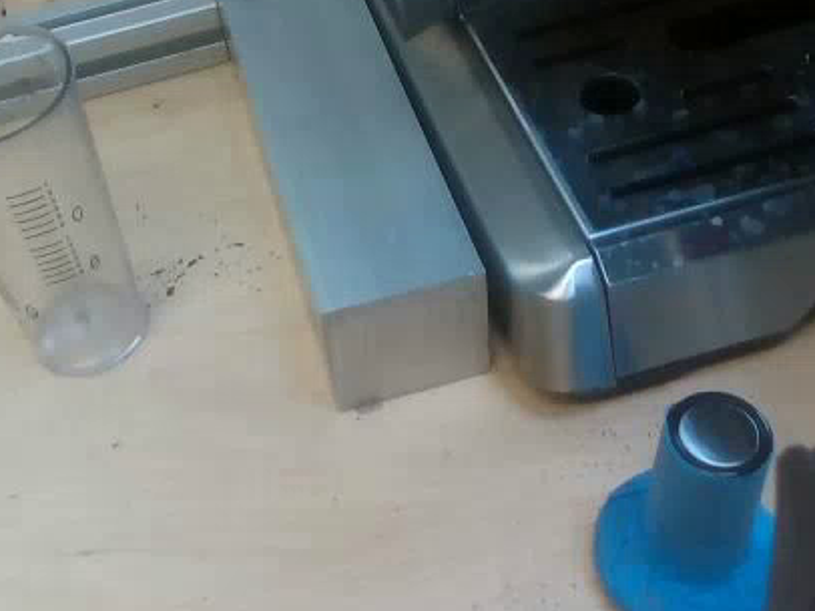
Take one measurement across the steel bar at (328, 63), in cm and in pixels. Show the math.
Real span ≈ 5.0 cm
Endpoints: (247, 88), (384, 47)
Span in pixels = √((384 - 247)² + (88 - 47)²) = 143 px
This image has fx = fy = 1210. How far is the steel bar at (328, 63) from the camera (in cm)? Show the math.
Distance = focal length · real span / span in pixels = 1210 · 5.0 / 143 = 42.3 cm
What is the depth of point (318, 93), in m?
0.415
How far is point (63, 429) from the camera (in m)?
0.403
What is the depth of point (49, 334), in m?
0.399
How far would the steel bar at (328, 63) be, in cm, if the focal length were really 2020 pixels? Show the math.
Distance = focal length · real span / span in pixels = 2020 · 5.0 / 143 = 70.6 cm
